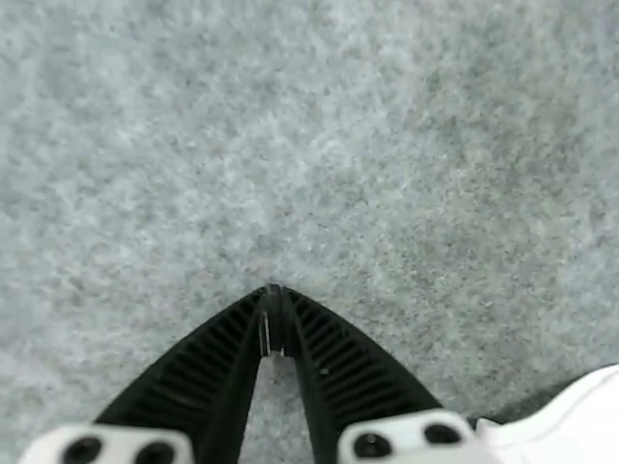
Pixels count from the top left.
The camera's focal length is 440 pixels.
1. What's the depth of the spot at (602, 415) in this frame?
Approximately 0.144 metres.
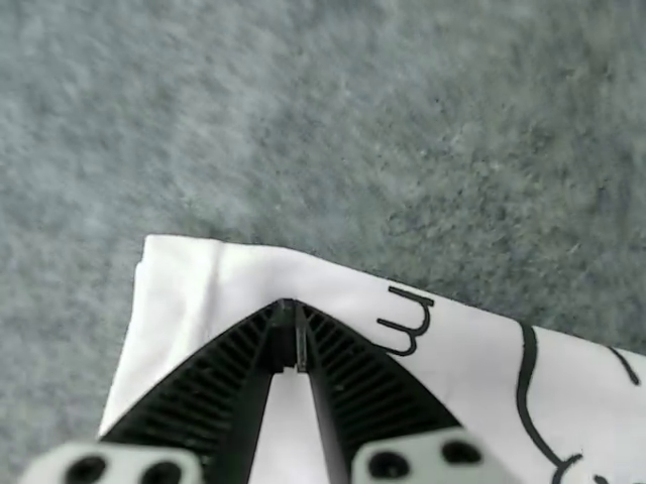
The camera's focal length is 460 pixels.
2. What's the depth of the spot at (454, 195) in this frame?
Approximately 0.115 metres.
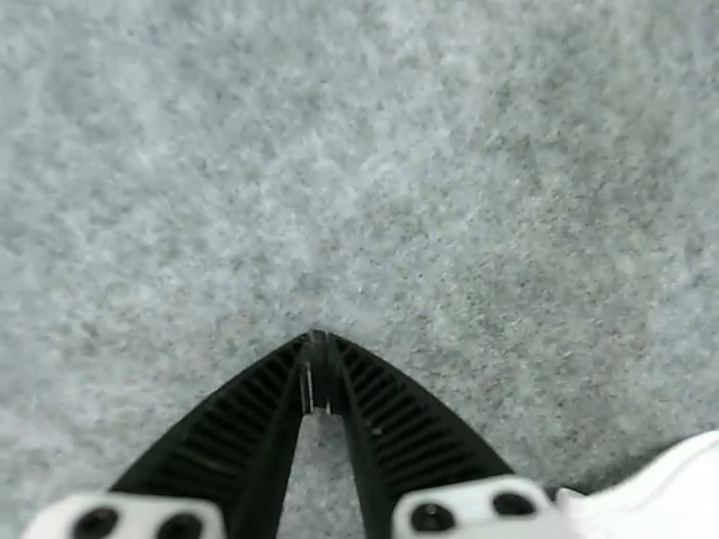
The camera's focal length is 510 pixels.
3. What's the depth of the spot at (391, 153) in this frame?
Approximately 0.111 metres.
